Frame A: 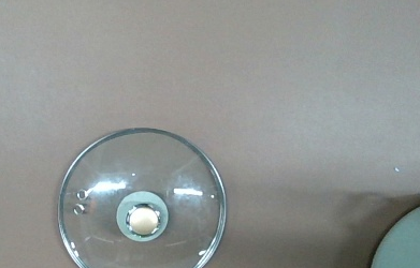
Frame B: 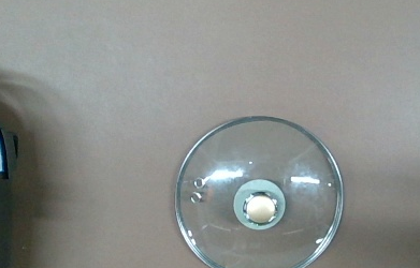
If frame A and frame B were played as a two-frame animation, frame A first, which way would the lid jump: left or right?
right

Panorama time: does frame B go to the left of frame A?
yes

